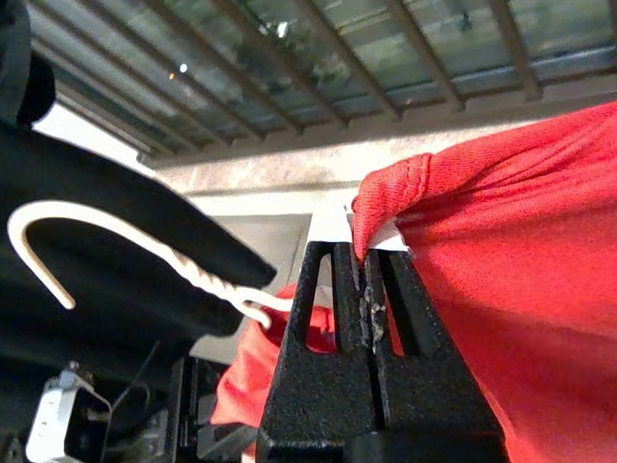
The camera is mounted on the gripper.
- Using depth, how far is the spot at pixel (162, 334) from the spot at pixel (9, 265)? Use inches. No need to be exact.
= 8
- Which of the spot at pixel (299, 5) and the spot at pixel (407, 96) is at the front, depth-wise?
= spot at pixel (299, 5)
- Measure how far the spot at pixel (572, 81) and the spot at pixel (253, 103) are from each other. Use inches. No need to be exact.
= 27
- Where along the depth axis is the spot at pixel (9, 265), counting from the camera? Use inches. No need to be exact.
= 19
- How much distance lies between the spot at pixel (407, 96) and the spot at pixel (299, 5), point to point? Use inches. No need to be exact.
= 11
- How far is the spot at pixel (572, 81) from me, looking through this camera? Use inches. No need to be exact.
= 26
